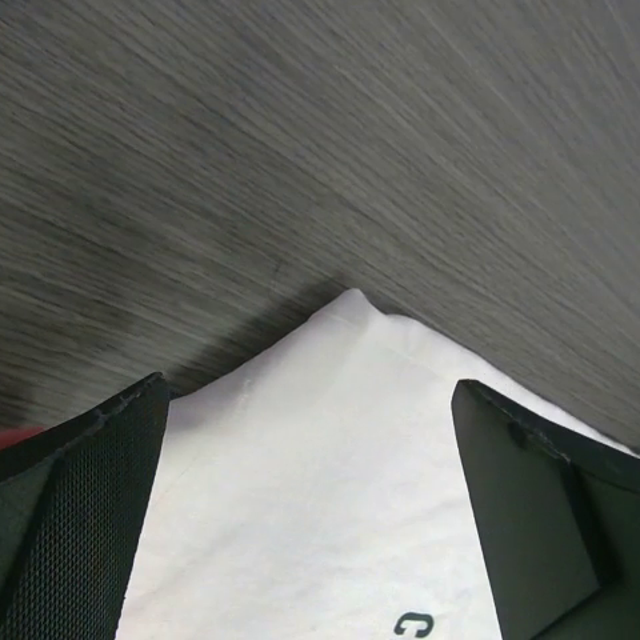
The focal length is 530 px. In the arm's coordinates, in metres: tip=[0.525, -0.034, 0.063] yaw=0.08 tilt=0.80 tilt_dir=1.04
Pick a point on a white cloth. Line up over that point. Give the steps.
White cloth: pixel (308, 512)
Where the gripper would land: (250, 345)
Error right in the image ≈ 0.026 m
Error up in the image ≈ -0.078 m
Image right, in the arm's axes = (cos(yaw), sin(yaw)) = (cos(0.08), sin(0.08)) = (0.997, 0.080)
Image up, in the arm's axes = (-sin(yaw), cos(yaw)) = (-0.080, 0.997)
Move = error right · image right + error up · image up = 0.026 · (0.997, 0.080) + (-0.078) · (-0.080, 0.997) = (0.032, -0.076) m
Target = tip + move = (0.525, -0.034) + (0.032, -0.076) = (0.557, -0.110) m
Distance to move = √(0.032² + (-0.076)²) = 0.082 m
Lined up to begin with (within 0.02 m)? 0.082 ≥ 0.02, so no
